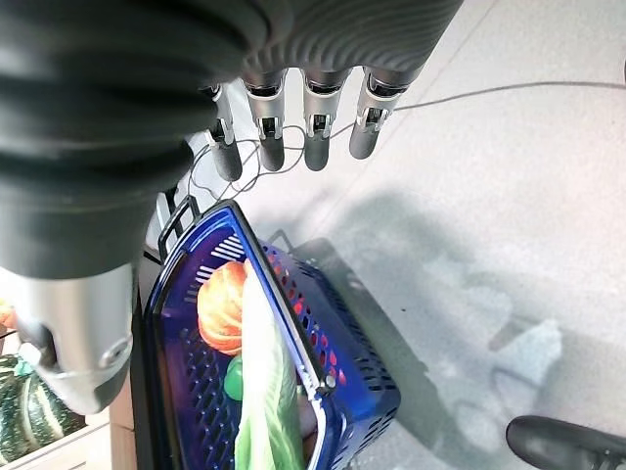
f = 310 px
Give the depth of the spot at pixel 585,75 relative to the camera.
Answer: 0.585 m.
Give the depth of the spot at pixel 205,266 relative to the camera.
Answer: 0.612 m.
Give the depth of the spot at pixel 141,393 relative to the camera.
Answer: 0.474 m.
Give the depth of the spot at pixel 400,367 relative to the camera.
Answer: 0.648 m.
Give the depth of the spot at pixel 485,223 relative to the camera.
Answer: 0.621 m.
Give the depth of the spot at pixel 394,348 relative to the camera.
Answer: 0.664 m.
